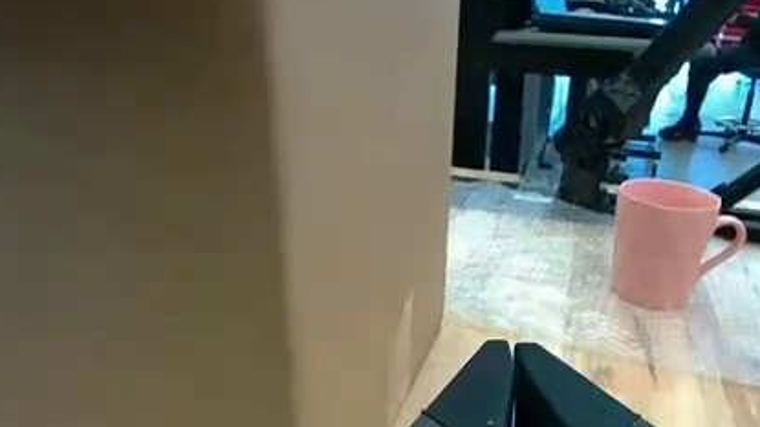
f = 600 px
Distance the end effector must still advance to draw level with the pink mug?
37.6 cm
Is the pink mug left or right of the robot hand?
Right
